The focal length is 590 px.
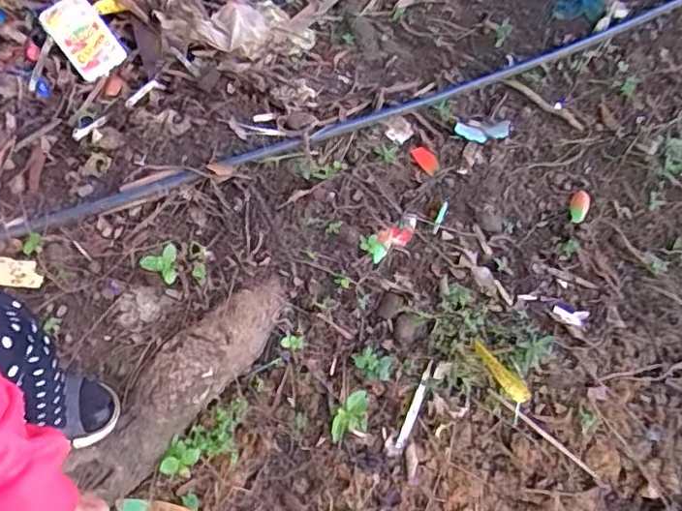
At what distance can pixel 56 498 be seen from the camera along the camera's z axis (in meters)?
0.35

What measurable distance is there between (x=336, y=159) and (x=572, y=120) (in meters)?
0.48

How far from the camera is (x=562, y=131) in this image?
1.17m

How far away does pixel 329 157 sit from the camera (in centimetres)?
106.0

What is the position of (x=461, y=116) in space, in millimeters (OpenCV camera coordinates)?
(230, -267, 1155)

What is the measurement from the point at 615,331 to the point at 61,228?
931 mm

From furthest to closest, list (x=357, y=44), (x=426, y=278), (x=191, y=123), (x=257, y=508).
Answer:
(x=357, y=44), (x=191, y=123), (x=426, y=278), (x=257, y=508)

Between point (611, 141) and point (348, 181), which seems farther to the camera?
point (611, 141)

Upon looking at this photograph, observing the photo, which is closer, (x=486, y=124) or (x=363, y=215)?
(x=363, y=215)

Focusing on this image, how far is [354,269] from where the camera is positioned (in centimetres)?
95.8

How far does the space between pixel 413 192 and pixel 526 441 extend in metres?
0.45

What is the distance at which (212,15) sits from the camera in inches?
47.54

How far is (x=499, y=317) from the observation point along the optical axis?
0.95m

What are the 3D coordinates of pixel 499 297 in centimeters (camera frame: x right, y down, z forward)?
(25.5, 6.8, 97.7)

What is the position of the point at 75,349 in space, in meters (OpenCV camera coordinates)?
(-0.403, 0.143, 0.873)

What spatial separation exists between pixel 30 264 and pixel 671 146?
1156 millimetres

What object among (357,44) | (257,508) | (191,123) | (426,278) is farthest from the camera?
(357,44)

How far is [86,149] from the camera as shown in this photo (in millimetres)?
1050

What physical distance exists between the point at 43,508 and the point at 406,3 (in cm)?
124.8

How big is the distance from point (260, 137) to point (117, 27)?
419 millimetres

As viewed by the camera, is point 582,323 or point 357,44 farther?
point 357,44

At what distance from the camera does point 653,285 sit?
40.37 inches

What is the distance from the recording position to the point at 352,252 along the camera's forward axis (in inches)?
38.31
